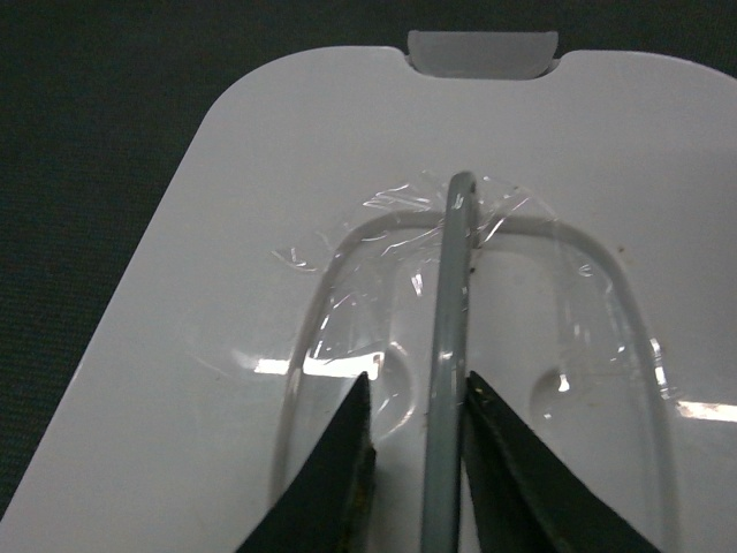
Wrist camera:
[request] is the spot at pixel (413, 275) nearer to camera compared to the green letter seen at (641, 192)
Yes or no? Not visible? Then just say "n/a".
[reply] n/a
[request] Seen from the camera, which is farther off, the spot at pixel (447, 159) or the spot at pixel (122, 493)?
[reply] The spot at pixel (447, 159) is further.
